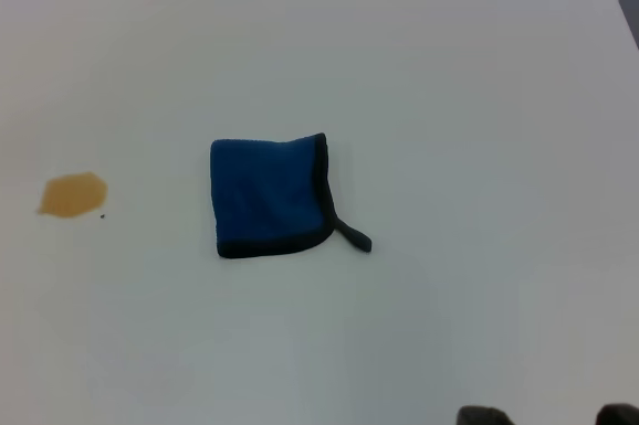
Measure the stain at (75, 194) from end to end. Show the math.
Actual size ≈ 5.6 cm
Endpoints: (43, 194), (105, 194)
Apparent size = 105 − 43 = 62 px
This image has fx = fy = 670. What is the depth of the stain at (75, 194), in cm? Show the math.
Distance from the camera = focal length × actual size ÷ apparent size = 670 × 5.6 ÷ 62 = 60.5 cm
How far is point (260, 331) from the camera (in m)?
0.525
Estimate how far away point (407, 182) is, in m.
0.594
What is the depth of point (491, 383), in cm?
49.2
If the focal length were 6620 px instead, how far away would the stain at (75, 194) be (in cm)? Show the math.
Distance from the camera = focal length × actual size ÷ apparent size = 6620 × 5.6 ÷ 62 = 597.9 cm
